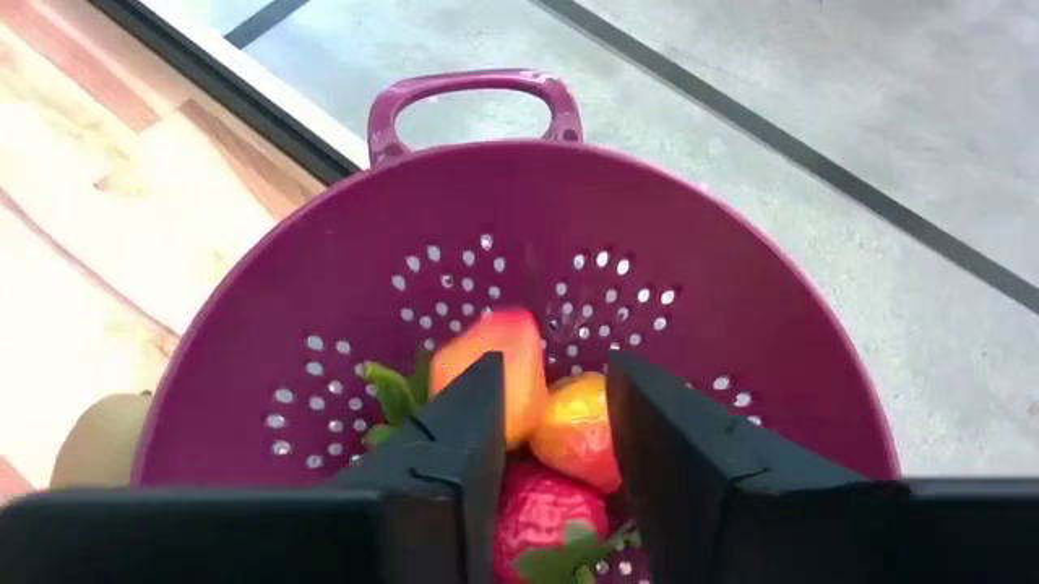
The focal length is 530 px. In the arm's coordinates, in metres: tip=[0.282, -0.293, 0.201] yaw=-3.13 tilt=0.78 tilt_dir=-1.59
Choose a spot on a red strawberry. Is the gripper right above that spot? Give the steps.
Red strawberry: at (544, 511)
Where the gripper would land: (551, 412)
Offset right in the image ≈ -0.001 m
Offset up in the image ≈ -0.025 m
Image right, in the arm's axes = (cos(yaw), sin(yaw)) = (cos(-3.13), sin(-3.13)) = (-1.000, -0.012)
Image up, in the arm's axes = (-sin(yaw), cos(yaw)) = (0.012, -1.000)
Move = offset right * image right + offset up * image up = -0.001 * (-1.000, -0.012) + (-0.025) * (0.012, -1.000) = (0.001, 0.025) m
Target = tip + move = (0.282, -0.293) + (0.001, 0.025) = (0.283, -0.268) m
Length of the move = sqrt(0.001^2 + 0.025^2) = 0.025 m
Lined up (within 0.02 m)? 0.025 >= 0.02, so no
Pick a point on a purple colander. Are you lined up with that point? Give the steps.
Purple colander: at (780, 325)
Where the gripper would land: (551, 412)
Offset right in the image ≈ 0.055 m
Offset up in the image ≈ 0.017 m
Image right, in the arm's axes = (cos(yaw), sin(yaw)) = (cos(-3.13), sin(-3.13)) = (-1.000, -0.012)
Image up, in the arm's axes = (-sin(yaw), cos(yaw)) = (0.012, -1.000)
Move = offset right * image right + offset up * image up = 0.055 * (-1.000, -0.012) + 0.017 * (0.012, -1.000) = (-0.055, -0.018) m
Target = tip + move = (0.282, -0.293) + (-0.055, -0.018) = (0.227, -0.311) m
Length of the move = sqrt((-0.055)^2 + (-0.018)^2) = 0.058 m
Lined up (within 0.02 m)? 0.058 >= 0.02, so no
